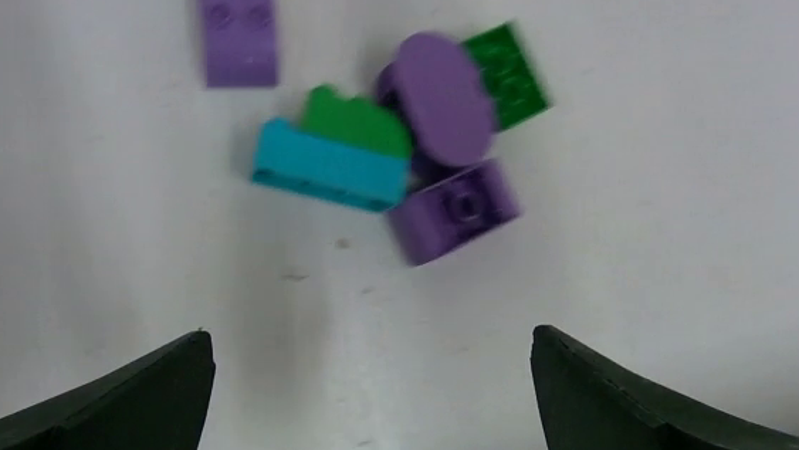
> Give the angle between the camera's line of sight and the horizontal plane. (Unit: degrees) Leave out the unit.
69
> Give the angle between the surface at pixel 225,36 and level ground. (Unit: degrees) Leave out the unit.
3
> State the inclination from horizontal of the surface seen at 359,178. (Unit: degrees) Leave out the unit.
3
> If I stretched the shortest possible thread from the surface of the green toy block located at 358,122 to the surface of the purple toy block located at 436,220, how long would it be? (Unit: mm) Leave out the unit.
16
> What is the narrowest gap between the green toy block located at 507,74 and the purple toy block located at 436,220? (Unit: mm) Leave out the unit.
15
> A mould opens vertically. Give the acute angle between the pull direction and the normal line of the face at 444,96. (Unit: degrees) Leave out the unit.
0
